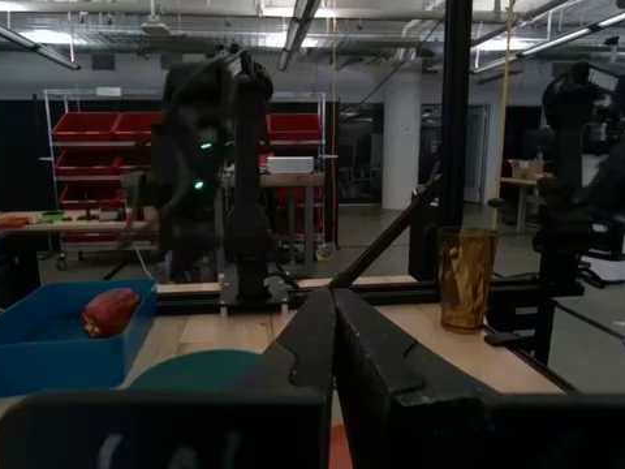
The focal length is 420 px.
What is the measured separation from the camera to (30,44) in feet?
14.25

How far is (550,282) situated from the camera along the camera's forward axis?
84.4 centimetres

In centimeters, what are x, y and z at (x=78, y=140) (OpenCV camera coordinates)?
(-194.9, -78.6, 344.0)

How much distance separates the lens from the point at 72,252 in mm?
3634

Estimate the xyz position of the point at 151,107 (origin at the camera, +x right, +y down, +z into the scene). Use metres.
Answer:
(-1.438, -1.132, 3.719)

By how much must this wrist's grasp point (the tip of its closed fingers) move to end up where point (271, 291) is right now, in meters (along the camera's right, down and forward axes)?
(-0.084, 0.086, 0.676)

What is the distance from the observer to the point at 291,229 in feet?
10.94

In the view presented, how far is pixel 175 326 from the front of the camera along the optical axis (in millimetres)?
685

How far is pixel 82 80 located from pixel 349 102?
9.917ft

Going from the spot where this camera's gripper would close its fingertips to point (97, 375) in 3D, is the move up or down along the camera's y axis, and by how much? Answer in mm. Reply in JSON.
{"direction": "down", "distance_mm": 151}

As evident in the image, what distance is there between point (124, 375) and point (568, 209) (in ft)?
2.65

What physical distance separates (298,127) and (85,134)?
5.855 ft

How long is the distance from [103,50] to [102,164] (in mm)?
1941

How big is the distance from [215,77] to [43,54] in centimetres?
514.0

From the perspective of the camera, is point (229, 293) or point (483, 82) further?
point (483, 82)

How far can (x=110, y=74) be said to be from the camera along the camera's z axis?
4.66m

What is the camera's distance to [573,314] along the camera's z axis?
9.578ft

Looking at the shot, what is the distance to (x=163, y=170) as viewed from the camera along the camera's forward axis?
17.70 inches

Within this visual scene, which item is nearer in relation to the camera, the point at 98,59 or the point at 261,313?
the point at 261,313

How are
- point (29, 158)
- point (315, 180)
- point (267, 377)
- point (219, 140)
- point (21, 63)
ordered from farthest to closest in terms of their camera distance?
point (21, 63) > point (29, 158) > point (315, 180) > point (219, 140) > point (267, 377)

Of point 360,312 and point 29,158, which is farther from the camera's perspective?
point 29,158

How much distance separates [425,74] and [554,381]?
5.04 m

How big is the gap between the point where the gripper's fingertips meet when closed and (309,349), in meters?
0.04

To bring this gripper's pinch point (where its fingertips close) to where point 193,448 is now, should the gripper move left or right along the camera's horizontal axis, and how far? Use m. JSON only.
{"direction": "left", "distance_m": 0.017}

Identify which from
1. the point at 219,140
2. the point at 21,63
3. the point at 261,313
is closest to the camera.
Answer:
the point at 219,140

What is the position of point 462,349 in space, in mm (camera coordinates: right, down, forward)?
(216, 166, 612)

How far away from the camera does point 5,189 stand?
346.2cm
